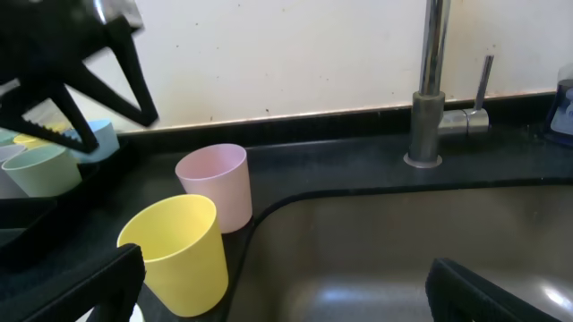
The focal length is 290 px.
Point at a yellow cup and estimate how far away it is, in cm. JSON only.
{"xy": [174, 229], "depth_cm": 26.8}
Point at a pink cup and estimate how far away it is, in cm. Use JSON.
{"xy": [203, 166], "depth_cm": 34.1}
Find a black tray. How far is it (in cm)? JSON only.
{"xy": [38, 219], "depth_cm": 34.3}
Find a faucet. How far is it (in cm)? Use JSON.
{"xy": [434, 123], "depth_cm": 37.0}
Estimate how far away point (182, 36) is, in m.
0.448
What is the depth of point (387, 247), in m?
0.412
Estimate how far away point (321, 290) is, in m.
0.426
